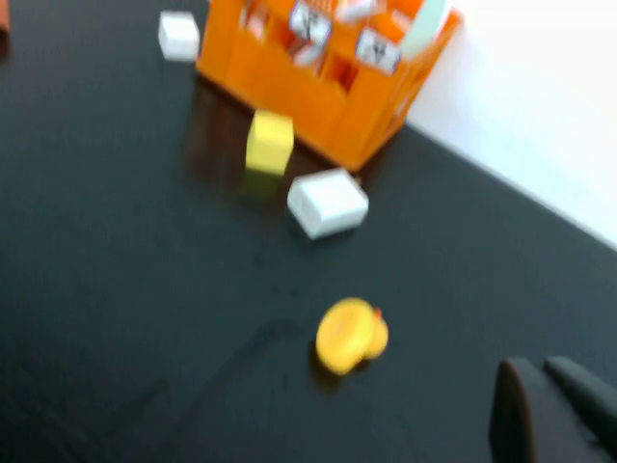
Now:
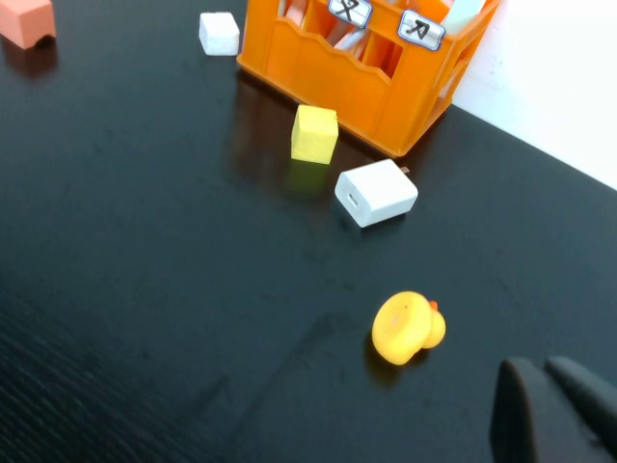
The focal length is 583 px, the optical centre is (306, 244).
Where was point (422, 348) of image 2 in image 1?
[363, 359]
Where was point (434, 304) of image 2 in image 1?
[378, 312]
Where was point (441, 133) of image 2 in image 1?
[394, 150]
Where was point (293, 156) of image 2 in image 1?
[247, 162]
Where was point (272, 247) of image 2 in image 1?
[221, 252]
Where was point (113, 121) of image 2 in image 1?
[65, 116]
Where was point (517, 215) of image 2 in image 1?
[462, 233]
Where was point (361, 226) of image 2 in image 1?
[311, 233]
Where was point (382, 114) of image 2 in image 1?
[337, 127]
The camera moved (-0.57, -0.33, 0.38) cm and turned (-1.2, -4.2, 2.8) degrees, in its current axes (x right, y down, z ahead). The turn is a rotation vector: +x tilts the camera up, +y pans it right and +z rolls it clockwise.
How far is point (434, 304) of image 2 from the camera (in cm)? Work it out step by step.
Match in image 1: (378, 312)
Lens distortion: small
Without the rotation = (378, 312) rotated by (1.2, 4.2, -2.8) degrees = (425, 296)
Parallax in x = 425 − 434 = -9 px, too small to triangulate
Depth by eye ≈ 41.4 cm
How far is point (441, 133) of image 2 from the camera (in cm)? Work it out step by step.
Match in image 1: (394, 150)
Lens distortion: small
Without the rotation = (394, 150) rotated by (1.2, 4.2, -2.8) degrees = (434, 131)
Parallax in x = 434 − 441 = -7 px, too small to triangulate
Depth by eye ≈ 58.3 cm
